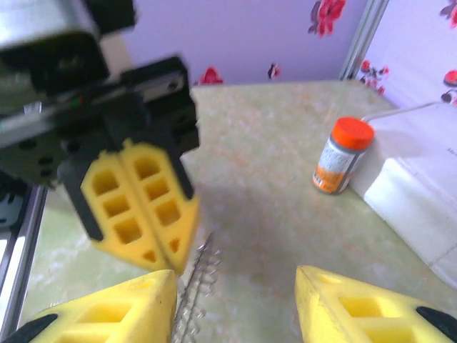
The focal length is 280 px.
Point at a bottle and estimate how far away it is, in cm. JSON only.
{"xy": [351, 137], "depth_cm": 35.3}
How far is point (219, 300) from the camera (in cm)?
29.8
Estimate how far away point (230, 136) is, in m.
0.507
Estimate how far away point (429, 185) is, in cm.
33.3
